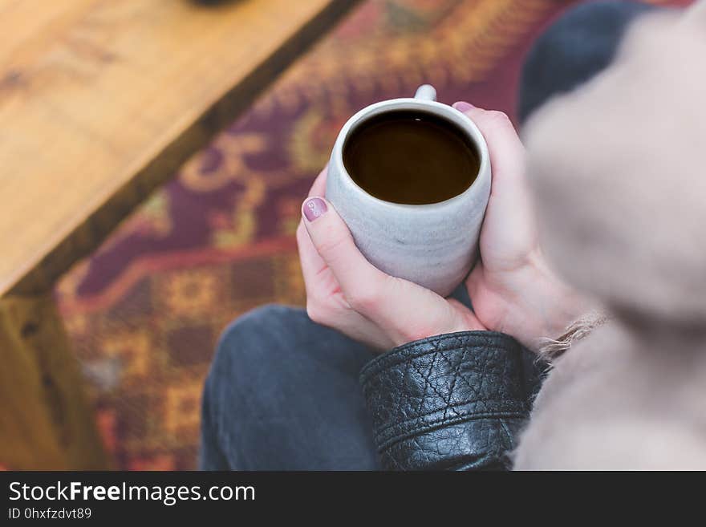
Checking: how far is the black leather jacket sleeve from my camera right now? 23.1 in
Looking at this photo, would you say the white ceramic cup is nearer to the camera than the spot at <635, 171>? no
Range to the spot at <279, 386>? 28.3 in
